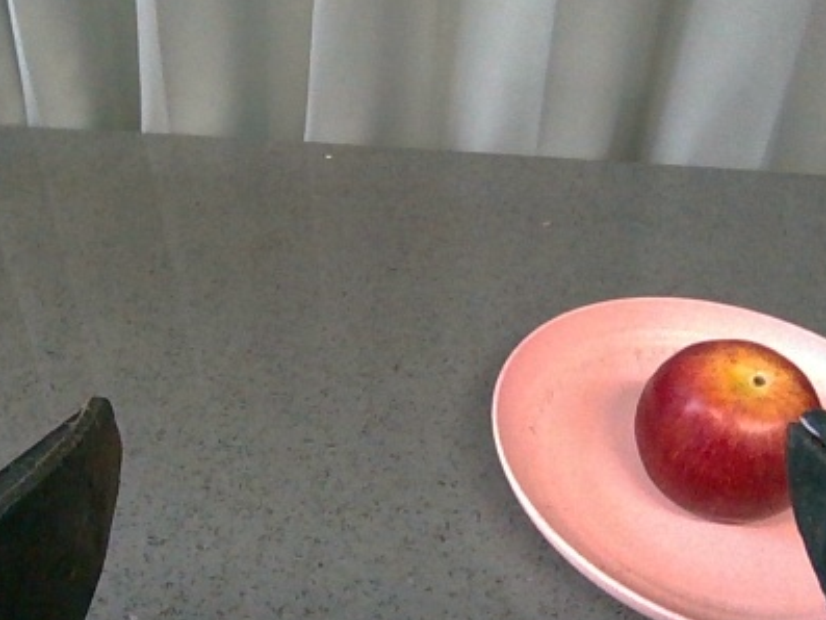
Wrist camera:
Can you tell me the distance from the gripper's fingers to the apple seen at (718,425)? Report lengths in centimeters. 29 centimeters.
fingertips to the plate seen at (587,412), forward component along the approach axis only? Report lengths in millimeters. 267 millimeters.
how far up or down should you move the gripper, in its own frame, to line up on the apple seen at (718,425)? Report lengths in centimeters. 17 centimeters down.
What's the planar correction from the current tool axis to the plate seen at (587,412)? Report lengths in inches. 4 inches right / 9 inches down.
